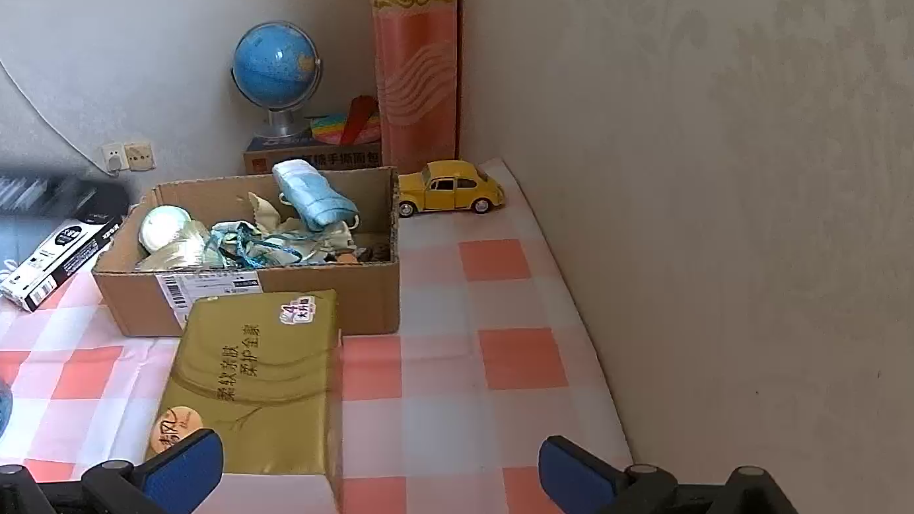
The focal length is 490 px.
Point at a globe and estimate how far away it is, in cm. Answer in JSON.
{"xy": [275, 69], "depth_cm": 96.3}
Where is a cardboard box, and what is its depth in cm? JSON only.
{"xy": [374, 293], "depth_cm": 32.4}
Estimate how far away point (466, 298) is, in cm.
37.6
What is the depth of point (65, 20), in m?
0.955
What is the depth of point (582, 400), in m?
0.298
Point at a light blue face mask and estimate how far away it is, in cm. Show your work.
Pixel: (311, 197)
Edge pixels: (274, 165), (341, 224)
Size in the image = √((341 - 274)² + (224 - 165)²) = 89 px
Actual size ≈ 6.5 cm
Distance from the camera = focal length · actual size / size in the image = 490 · 6.5 / 89 = 35.8 cm
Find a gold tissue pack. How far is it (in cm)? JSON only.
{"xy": [261, 392], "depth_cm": 24.3}
